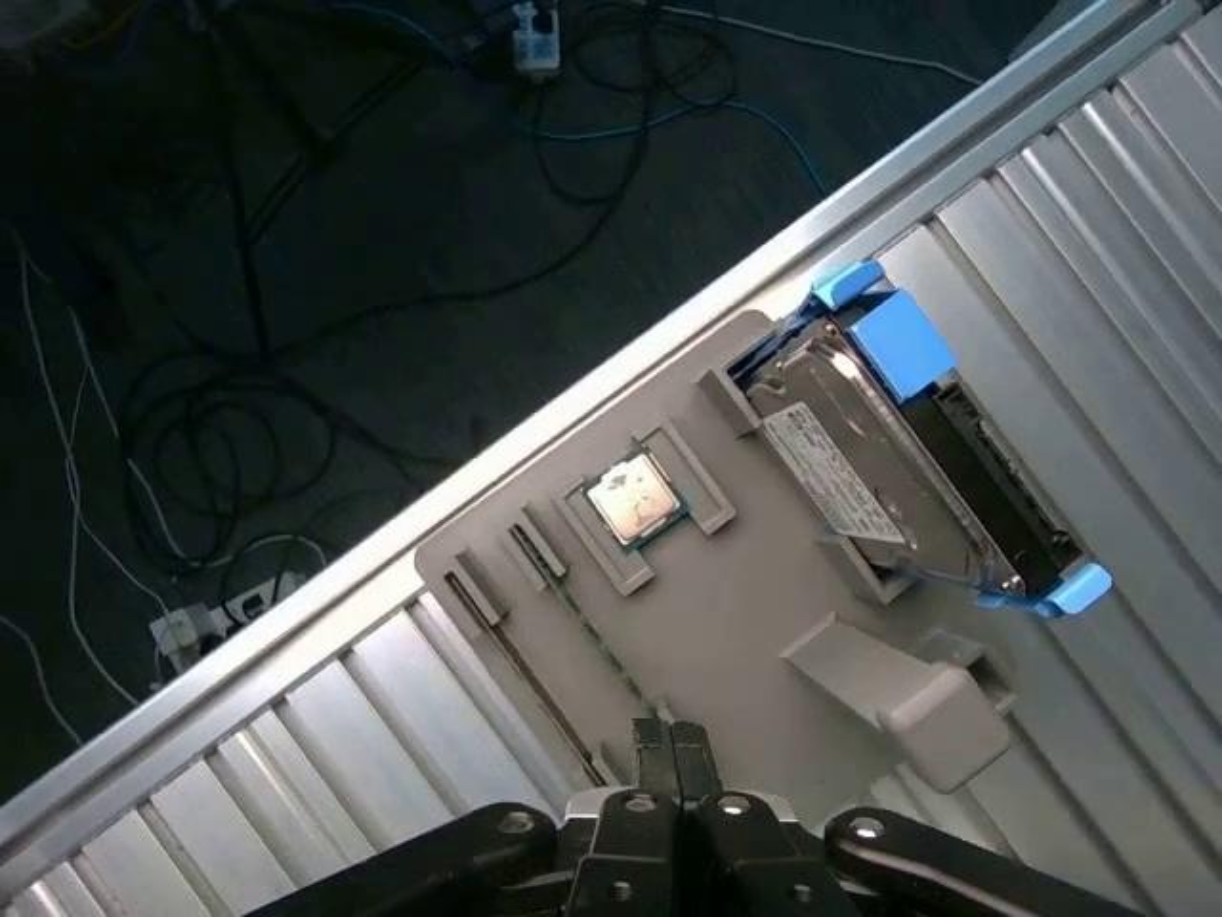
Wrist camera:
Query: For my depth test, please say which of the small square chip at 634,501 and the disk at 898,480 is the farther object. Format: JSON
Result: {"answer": "small square chip"}
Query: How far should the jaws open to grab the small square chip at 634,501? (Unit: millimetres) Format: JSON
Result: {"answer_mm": 36}
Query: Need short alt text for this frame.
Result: Gripper above computer parts in a grey holder
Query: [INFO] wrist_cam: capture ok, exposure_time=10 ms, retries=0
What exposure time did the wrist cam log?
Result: The wrist cam logged an exposure time of 10 ms.
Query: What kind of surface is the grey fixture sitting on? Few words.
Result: Ribbed silver metal table
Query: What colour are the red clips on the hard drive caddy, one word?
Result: Blue
